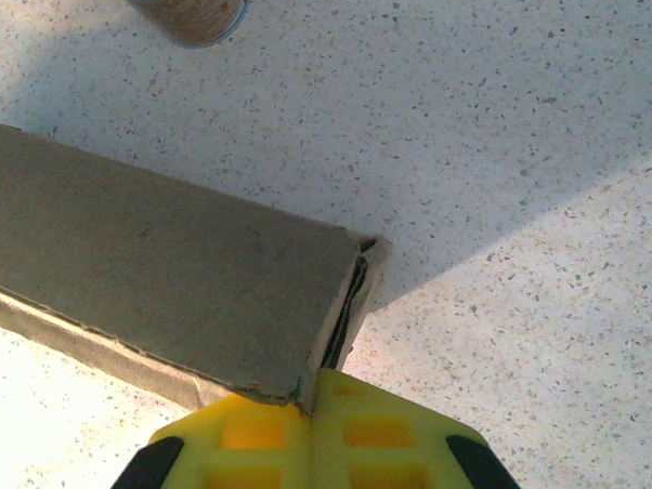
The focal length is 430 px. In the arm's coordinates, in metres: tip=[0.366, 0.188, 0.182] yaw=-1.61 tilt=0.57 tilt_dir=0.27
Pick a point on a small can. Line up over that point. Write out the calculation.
Small can: pixel (198, 7)
Where the gripper would land: (365, 310)
Error right in the picture ≈ -0.090 m
Error up in the picture ≈ 0.183 m
Picture right, in the arm's axes = (cos(yaw), sin(yaw)) = (cos(-1.61), sin(-1.61)) = (-0.039, -0.999)
Picture up, in the arm's axes = (-sin(yaw), cos(yaw)) = (0.999, -0.039)
Move = error right × picture right + error up × picture up = -0.090 × (-0.039, -0.999) + 0.183 × (0.999, -0.039) = (0.186, 0.083) m
Goal = tip + move = (0.366, 0.188) + (0.186, 0.083) = (0.552, 0.271) m
Distance to move = √(0.186² + 0.083²) = 0.204 m
Already lined up (within 0.02 m)? 0.204 ≥ 0.02, so no
